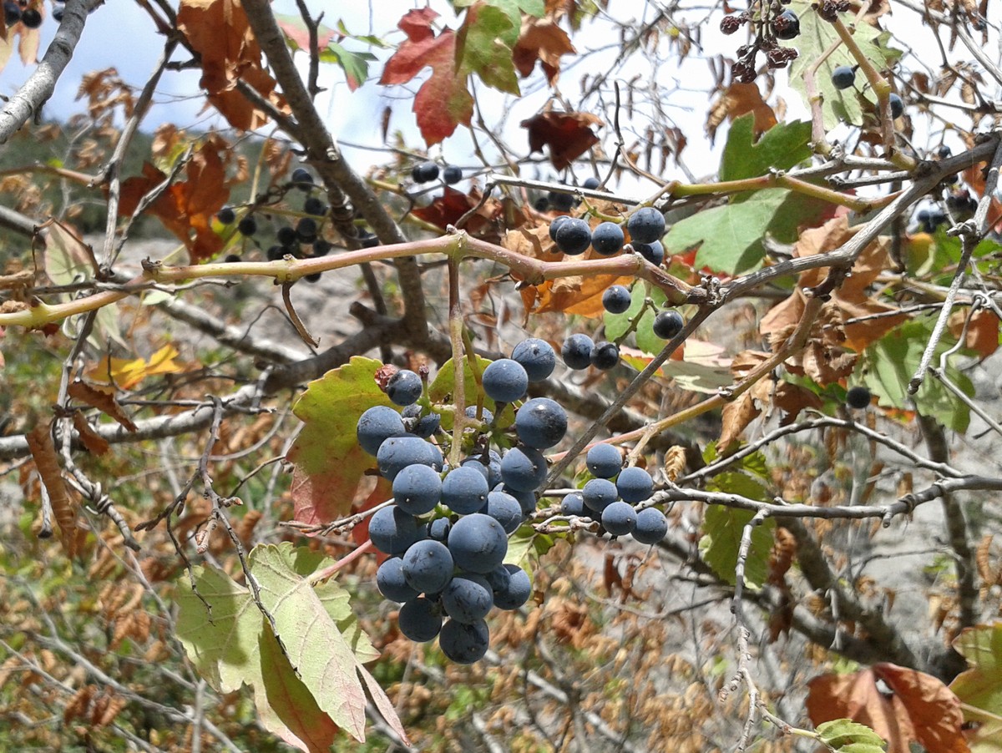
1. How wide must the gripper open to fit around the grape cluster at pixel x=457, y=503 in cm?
3.7 centimetres
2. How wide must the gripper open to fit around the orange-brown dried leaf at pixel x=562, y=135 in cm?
2.7 centimetres
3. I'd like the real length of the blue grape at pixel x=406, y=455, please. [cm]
1.3 centimetres
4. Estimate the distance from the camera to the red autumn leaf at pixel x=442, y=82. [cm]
32.5 centimetres
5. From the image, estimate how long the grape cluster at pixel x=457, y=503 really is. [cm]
6.2 centimetres
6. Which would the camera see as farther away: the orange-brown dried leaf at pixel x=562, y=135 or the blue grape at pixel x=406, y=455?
the orange-brown dried leaf
